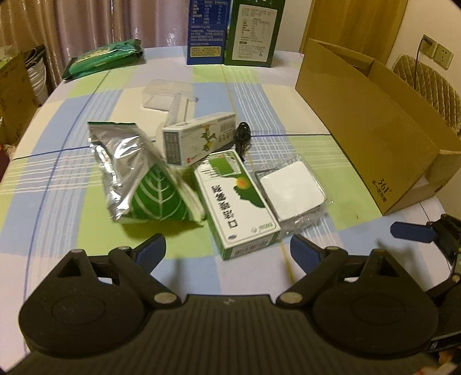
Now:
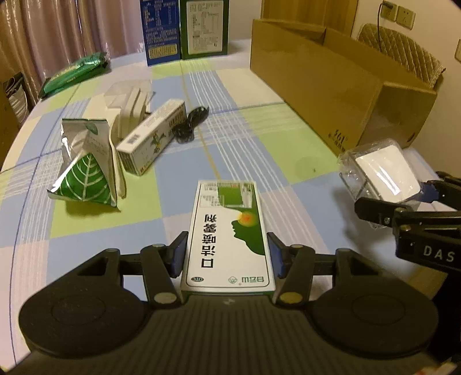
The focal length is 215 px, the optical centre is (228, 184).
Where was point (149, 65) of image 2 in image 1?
[188, 63]
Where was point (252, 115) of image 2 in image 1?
[301, 146]
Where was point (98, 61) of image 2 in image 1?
[133, 49]
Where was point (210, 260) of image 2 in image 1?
hidden
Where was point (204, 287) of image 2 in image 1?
hidden
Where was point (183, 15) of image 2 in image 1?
[234, 17]
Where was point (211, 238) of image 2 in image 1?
hidden
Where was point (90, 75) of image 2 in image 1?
[122, 62]
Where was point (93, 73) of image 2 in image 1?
[126, 61]
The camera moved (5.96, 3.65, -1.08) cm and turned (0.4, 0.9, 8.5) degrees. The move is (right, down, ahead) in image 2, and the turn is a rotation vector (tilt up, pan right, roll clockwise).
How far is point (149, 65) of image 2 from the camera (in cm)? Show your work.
Match in image 1: (188, 63)
Lens distortion: too large to triangulate
Depth ≈ 46.7 cm
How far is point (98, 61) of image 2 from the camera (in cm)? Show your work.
Match in image 1: (133, 49)
Lens distortion: too large to triangulate
Depth ≈ 42.5 cm
